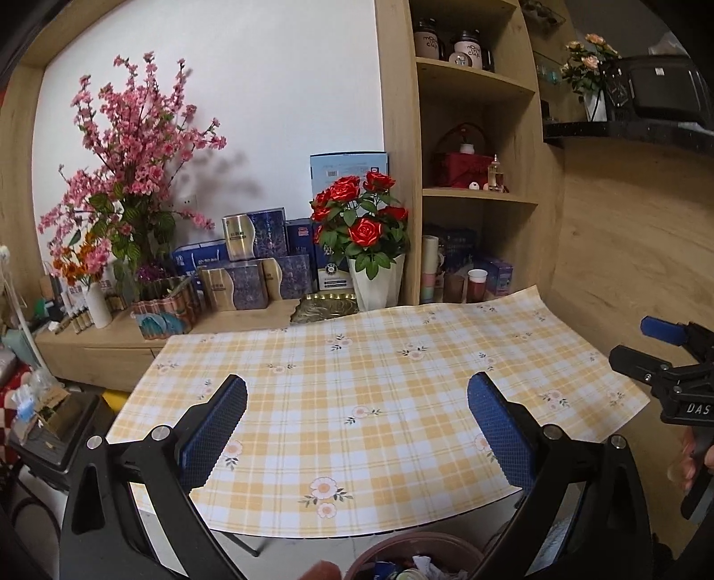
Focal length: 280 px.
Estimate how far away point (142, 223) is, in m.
0.80
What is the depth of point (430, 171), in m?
0.93
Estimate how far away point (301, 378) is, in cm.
56.0
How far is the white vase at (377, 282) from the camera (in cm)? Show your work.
Actual size ≈ 14.0 cm
Endpoints: (354, 285), (401, 281)
Size in the image = √((401 − 354)² + (285 − 281)²) = 47 px
Distance from the camera = focal length × actual size ÷ size in the image = 280 × 14.0 ÷ 47 = 83.4 cm
